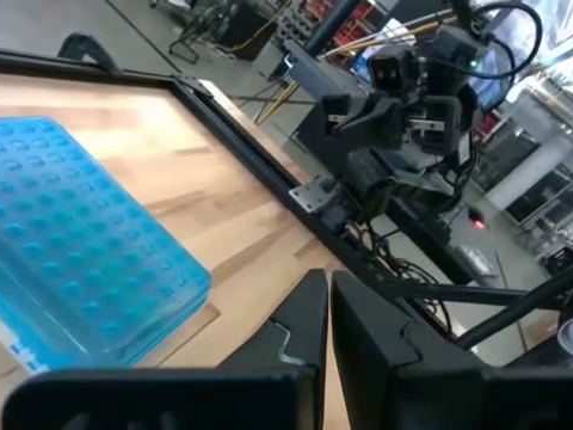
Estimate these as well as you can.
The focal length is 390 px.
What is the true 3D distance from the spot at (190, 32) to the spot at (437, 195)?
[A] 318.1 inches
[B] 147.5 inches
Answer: B
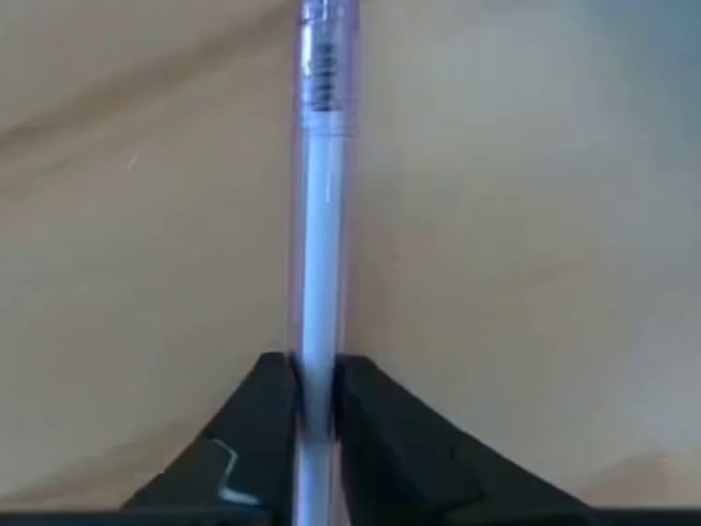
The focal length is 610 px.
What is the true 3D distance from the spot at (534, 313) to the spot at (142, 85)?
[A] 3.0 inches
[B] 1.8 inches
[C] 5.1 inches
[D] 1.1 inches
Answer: A
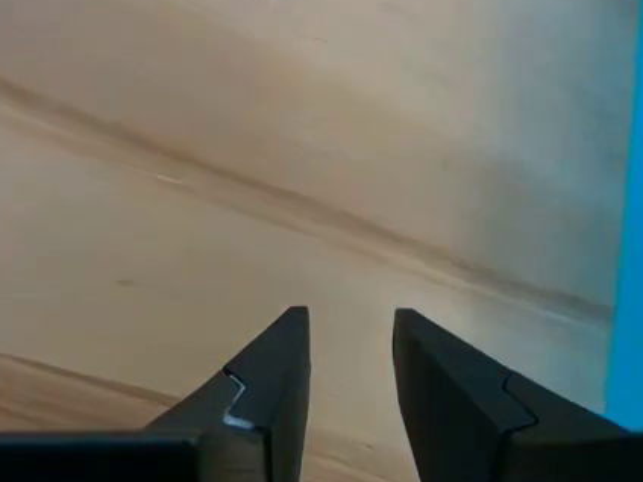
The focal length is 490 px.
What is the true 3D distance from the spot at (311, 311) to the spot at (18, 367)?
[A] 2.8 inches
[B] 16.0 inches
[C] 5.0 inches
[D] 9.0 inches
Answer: A
